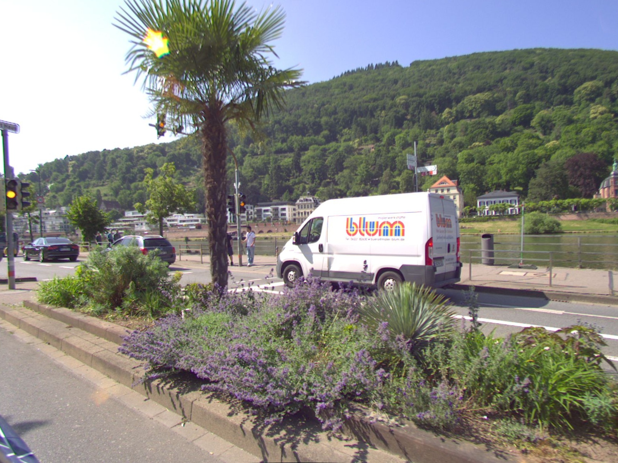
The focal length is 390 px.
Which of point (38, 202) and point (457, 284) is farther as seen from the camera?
point (38, 202)

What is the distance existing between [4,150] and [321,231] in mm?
9357

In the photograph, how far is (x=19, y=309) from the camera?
7.02 m

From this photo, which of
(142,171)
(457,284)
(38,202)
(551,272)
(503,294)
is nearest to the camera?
(457,284)

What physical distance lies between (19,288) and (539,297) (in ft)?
46.8

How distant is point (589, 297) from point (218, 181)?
871 centimetres

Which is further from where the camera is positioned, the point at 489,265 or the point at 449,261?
the point at 489,265

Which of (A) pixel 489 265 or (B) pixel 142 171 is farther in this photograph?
(B) pixel 142 171

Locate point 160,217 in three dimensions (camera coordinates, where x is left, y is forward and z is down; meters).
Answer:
(9.71, 24.91, -0.92)

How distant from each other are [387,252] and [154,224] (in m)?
19.5

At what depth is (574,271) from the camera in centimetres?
1193

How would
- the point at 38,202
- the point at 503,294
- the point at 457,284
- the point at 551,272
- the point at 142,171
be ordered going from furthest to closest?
the point at 38,202 > the point at 142,171 > the point at 551,272 > the point at 503,294 > the point at 457,284

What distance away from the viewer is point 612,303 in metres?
8.55

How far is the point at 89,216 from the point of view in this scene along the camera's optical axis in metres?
32.5

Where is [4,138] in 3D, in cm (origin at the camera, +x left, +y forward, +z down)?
(873, 1081, -258)

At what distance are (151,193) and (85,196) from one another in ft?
43.6

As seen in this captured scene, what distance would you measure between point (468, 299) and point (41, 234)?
3709cm

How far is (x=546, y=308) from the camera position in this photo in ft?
25.9

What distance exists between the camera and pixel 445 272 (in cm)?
903

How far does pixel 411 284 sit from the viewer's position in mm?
8572

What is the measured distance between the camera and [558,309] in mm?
7954

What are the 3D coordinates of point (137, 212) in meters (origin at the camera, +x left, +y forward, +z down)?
(11.42, 25.36, -1.26)

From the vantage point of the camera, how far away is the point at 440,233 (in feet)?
28.8
